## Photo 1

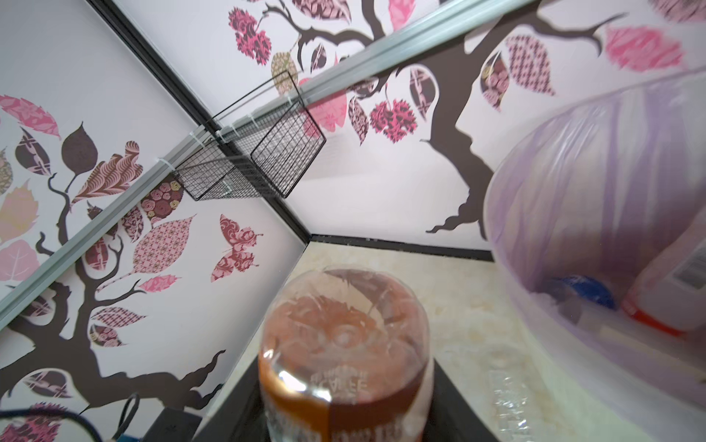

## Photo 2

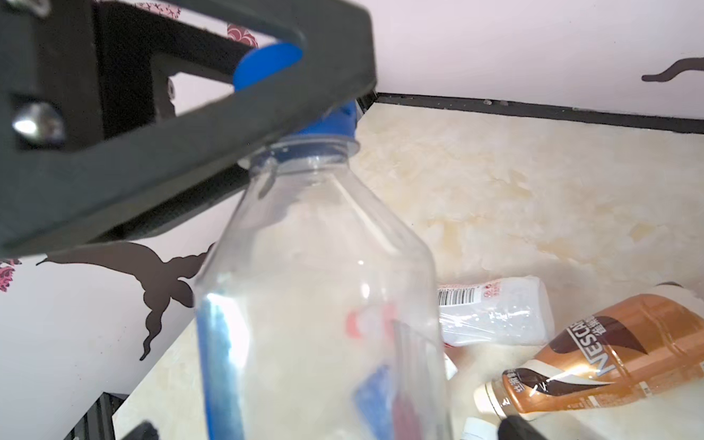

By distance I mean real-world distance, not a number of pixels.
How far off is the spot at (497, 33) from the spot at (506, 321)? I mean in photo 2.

~369 millimetres

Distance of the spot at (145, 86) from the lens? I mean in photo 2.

~106 millimetres

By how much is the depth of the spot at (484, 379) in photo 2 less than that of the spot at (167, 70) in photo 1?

249 millimetres

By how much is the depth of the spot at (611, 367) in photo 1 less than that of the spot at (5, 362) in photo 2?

372 millimetres

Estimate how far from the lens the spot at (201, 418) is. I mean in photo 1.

~227 millimetres

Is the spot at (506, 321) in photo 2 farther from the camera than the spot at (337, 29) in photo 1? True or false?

false

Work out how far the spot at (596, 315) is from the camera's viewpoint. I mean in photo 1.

~259 millimetres

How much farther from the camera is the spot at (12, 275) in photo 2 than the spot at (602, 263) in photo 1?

138 millimetres

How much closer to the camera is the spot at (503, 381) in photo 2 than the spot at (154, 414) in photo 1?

292 millimetres

